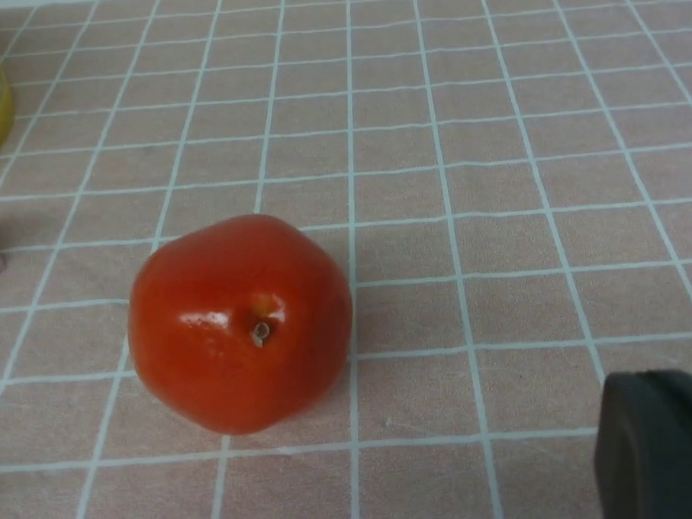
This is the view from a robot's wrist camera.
### Grasp planning: width of the red fruit located at <241, 298> in centimeters? A rough figure will do. Tell me briefly.
Somewhere near 8 cm.

### Please report the distance between the lens and the red fruit located at <241, 298>. I need it in centimeters. A rough figure will do. Tell me briefly.
I'd say 22 cm.

